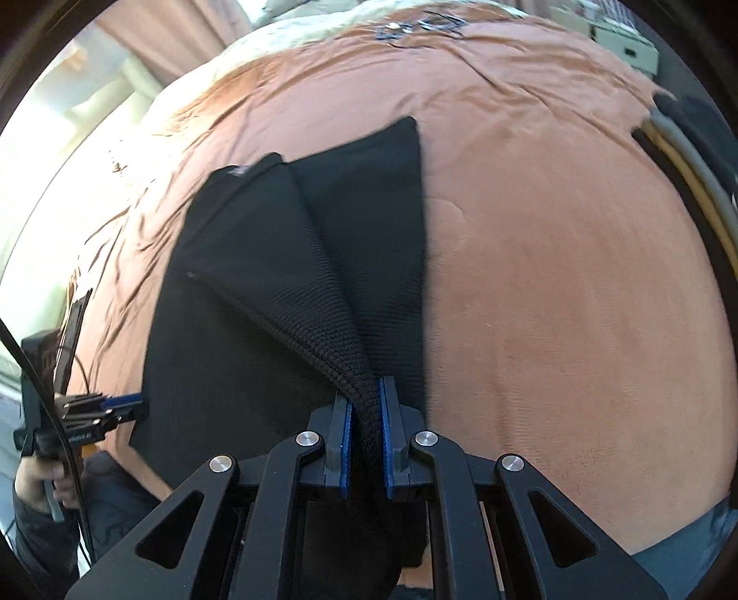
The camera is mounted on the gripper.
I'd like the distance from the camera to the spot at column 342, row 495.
roughly 6.8 centimeters
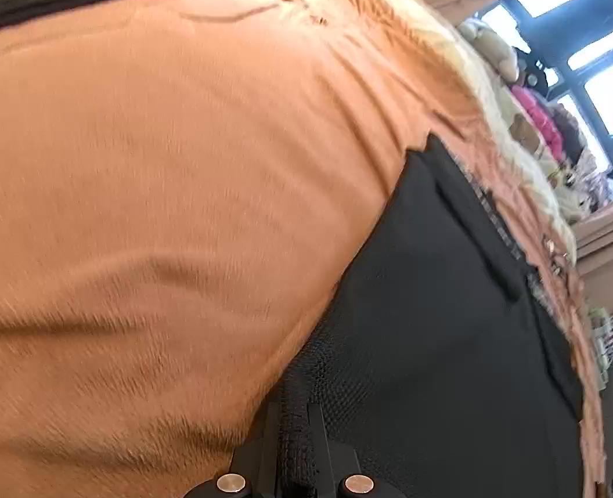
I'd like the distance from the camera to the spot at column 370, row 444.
roughly 14.4 centimeters
